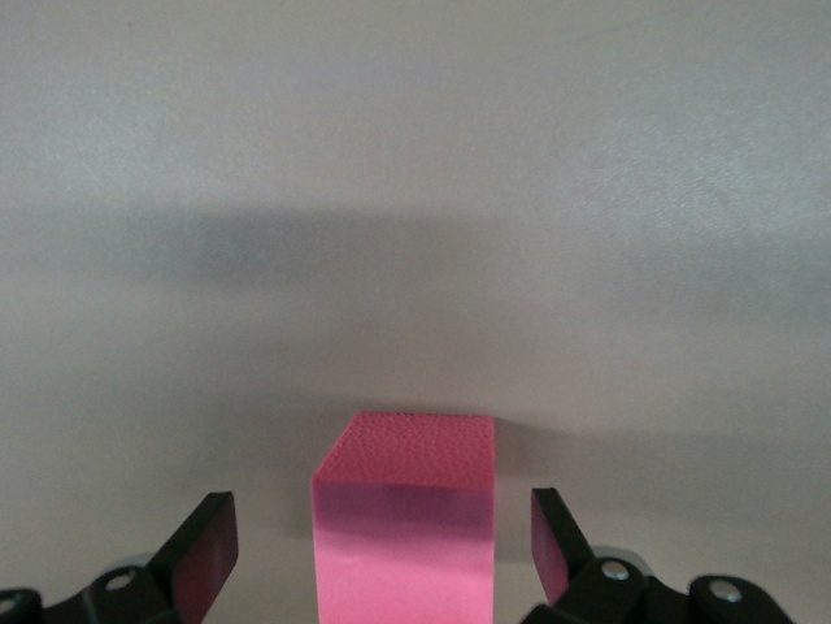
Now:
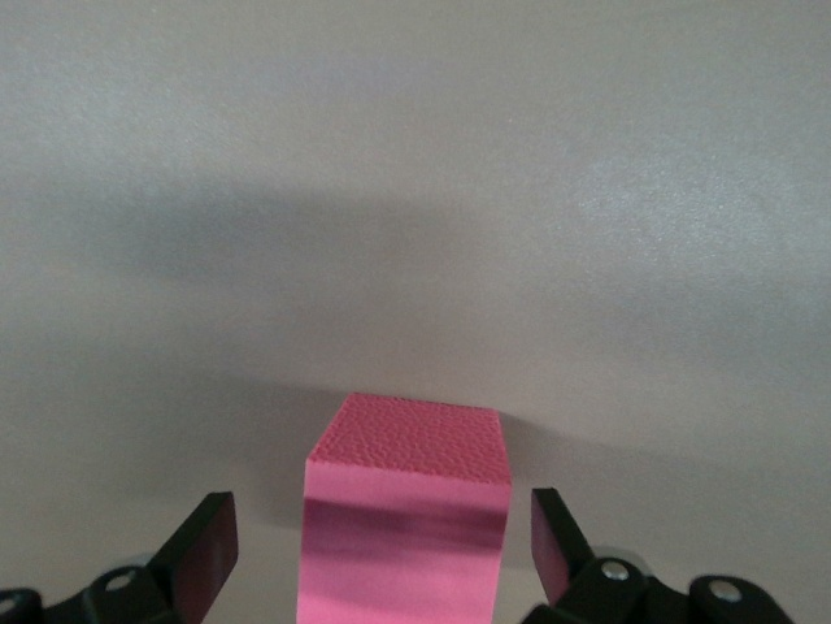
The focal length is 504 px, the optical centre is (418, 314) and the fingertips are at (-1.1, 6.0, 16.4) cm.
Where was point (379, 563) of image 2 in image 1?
[386, 567]
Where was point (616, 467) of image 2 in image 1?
[613, 462]
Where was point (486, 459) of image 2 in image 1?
[475, 465]
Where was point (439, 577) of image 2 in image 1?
[440, 579]
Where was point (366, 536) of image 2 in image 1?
[371, 543]
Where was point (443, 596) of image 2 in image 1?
[446, 596]
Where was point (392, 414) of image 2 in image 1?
[393, 428]
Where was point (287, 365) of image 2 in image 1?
[297, 388]
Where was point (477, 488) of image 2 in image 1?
[464, 494]
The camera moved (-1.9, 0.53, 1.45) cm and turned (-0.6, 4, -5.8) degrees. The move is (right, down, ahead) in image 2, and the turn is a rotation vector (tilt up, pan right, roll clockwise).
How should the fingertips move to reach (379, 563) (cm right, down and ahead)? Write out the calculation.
Same point in image 1: (386, 567)
Lens distortion: small
Without the rotation = (386, 567) rotated by (0.6, -4, 5.8) degrees = (325, 556)
Parallax in x = 325 - 379 = -54 px
Pixels from centre = 325 - 418 = -93 px
Depth = (focal length * move right - pixels from centre * move ahead) / parallax = (504 * (-1.9) - (-93) * 1.45) / (-54) = (-957.6 - (-134.85)) / (-54) = -822.75 / (-54) = 15.2 cm
Right of the camera = (x - centre x) * depth / focal length = (379 - 418) * 15.2 / 504 = -1.2 cm
Down from the camera = (y - centre y) * depth / focal length = (563 - 314) * 15.2 / 504 = 7.5 cm
From the fingertips = (right, down, depth) - fingertips = (-1.2, 7.5, 15.2) - (-1.1, 6.0, 16.4) = (-0.1, 1.5, -1.2) cm
Is that point where the fingertips would close? maybe
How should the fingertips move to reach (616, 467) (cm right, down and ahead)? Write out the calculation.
Same point in image 1: (613, 462)
Lens distortion: small
Without the rotation = (613, 462) rotated by (0.6, -4, 5.8) degrees = (558, 470)
Parallax in x = 558 - 616 = -58 px
Pixels from centre = 558 - 418 = 140 px
Depth = (focal length * move right - pixels from centre * move ahead) / parallax = (504 * (-1.9) - 140 * 1.45) / (-58) = (-957.6 - 203) / (-58) = -1160.6 / (-58) = 20.0 cm
Right of the camera = (x - centre x) * depth / focal length = (616 - 418) * 20.0 / 504 = 7.9 cm
Down from the camera = (y - centre y) * depth / focal length = (467 - 314) * 20.0 / 504 = 6.1 cm
From the fingertips = (right, down, depth) - fingertips = (7.9, 6.1, 20.0) - (-1.1, 6.0, 16.4) = (9.0, 0.1, 3.6) cm
Is that point where the fingertips would close? no
